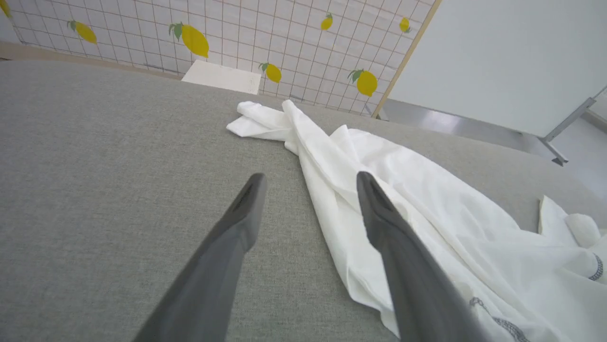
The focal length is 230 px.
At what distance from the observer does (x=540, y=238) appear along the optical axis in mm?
236

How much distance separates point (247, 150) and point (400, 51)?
0.725 m

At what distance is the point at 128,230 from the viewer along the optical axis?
0.525 ft

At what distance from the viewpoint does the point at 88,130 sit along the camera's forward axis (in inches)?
8.30

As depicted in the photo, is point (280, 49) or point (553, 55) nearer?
point (280, 49)

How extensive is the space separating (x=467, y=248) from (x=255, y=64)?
766mm

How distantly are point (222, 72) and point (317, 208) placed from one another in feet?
2.304

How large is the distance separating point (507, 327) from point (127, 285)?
269mm

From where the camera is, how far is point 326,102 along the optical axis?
34.91 inches

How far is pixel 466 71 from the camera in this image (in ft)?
3.244

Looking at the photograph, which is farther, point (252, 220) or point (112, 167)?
point (112, 167)

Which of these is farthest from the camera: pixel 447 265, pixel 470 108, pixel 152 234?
pixel 470 108

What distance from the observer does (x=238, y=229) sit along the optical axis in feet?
0.263

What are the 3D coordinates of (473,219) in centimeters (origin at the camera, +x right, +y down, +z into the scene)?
(17.4, 5.9, 23.1)

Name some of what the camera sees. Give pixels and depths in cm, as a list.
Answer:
- garment (427,214): 22.0 cm

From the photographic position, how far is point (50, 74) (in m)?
0.263

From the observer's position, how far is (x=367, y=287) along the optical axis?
162 millimetres

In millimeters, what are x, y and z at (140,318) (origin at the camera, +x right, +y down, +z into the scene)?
(-95, 92, 130)
